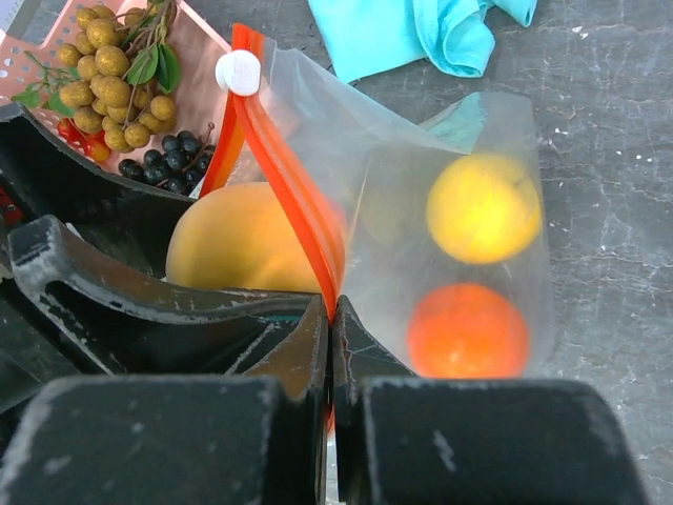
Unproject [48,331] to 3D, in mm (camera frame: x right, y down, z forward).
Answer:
(-82, 22, 116)

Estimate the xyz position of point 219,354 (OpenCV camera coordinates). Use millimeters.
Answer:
(-40, 34, 139)

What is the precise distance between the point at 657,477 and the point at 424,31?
1.252ft

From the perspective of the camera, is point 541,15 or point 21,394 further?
point 541,15

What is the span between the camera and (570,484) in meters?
0.03

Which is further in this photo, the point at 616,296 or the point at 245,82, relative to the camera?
the point at 616,296

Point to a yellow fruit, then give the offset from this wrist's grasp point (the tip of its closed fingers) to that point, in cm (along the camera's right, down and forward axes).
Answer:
(484,205), offset (10.6, -5.1, 13.8)

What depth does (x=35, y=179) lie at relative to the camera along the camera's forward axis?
0.534 ft

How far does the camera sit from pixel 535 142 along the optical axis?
33.0cm

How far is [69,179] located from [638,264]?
37.1 centimetres

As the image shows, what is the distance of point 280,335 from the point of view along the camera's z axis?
14.9 centimetres

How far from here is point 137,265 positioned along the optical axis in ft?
0.68

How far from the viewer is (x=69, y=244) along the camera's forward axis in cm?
9.2

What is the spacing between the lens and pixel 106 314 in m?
0.10

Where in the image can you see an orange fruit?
(469,328)

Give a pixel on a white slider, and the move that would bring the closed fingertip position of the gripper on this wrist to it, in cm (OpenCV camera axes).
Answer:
[239,73], offset (-3.3, -8.1, -0.4)

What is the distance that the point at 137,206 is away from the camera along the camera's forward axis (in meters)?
0.19

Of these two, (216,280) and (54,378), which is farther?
(216,280)

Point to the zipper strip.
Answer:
(289, 178)

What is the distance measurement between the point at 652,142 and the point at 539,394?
362 mm

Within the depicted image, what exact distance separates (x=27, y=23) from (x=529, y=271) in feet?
1.75
